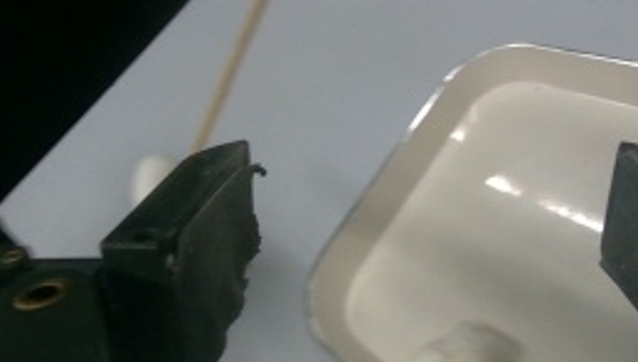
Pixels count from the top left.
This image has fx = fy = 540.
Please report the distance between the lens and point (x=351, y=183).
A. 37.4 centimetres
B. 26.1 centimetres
B. 26.1 centimetres
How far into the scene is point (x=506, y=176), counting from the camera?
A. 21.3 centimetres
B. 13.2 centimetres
A. 21.3 centimetres
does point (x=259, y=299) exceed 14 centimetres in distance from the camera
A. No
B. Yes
B. Yes
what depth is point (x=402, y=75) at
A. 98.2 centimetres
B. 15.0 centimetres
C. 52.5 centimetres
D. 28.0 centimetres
D. 28.0 centimetres
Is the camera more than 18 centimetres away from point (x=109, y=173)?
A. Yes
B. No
A. Yes
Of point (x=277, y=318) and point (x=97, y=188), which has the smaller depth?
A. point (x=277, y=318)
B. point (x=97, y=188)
A. point (x=277, y=318)
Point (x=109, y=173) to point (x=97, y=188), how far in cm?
1.3 centimetres.
